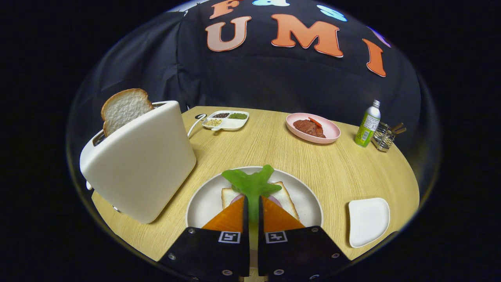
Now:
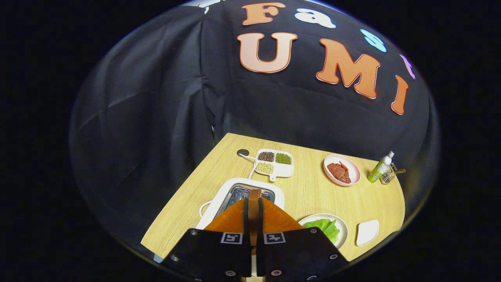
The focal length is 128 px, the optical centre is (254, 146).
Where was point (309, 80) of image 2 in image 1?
[266, 48]
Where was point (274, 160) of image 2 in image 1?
[226, 117]
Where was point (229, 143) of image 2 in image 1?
[192, 112]
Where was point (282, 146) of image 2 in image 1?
[245, 109]
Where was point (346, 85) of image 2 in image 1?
[304, 46]
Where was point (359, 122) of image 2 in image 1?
[332, 81]
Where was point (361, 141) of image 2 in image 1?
[342, 104]
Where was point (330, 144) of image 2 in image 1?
[306, 110]
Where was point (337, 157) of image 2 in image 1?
[308, 115]
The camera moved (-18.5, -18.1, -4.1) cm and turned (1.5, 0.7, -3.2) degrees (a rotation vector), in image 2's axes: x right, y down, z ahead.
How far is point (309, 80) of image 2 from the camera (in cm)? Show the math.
Match in image 1: (266, 48)
Lens distortion: too large to triangulate
Depth ≈ 52.3 cm
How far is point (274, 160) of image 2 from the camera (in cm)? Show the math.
Match in image 1: (226, 117)
Lens distortion: too large to triangulate
Depth ≈ 51.0 cm
